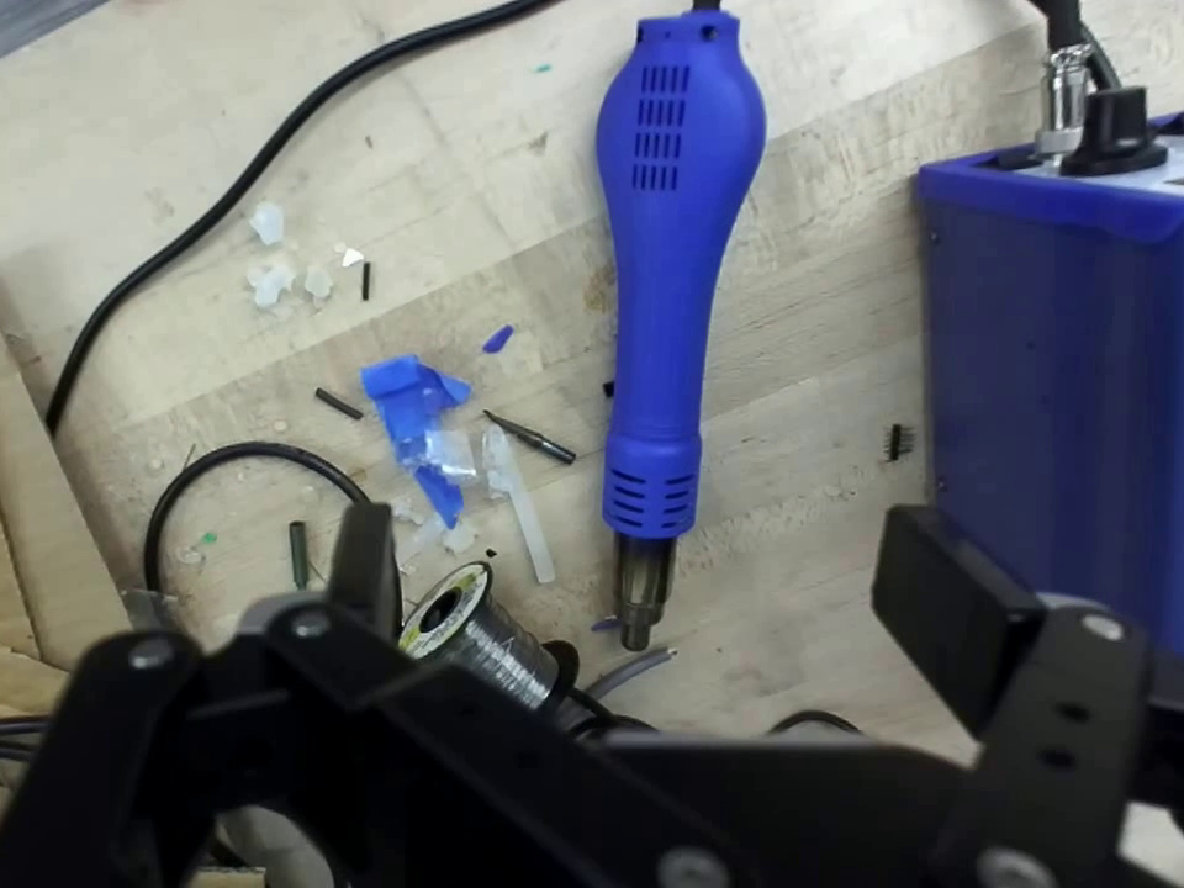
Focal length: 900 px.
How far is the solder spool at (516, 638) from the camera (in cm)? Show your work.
True size: about 6.9 cm
Edges: (424, 599), (577, 665)
Apparent size = sqrt((577 - 424)^2 + (665 - 599)^2) = 167 px
Distance from the camera = focal length * true size / apparent size = 900 * 6.9 / 167 = 37.2 cm
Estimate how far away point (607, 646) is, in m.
0.404
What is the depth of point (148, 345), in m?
0.355
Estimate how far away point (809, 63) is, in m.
0.320
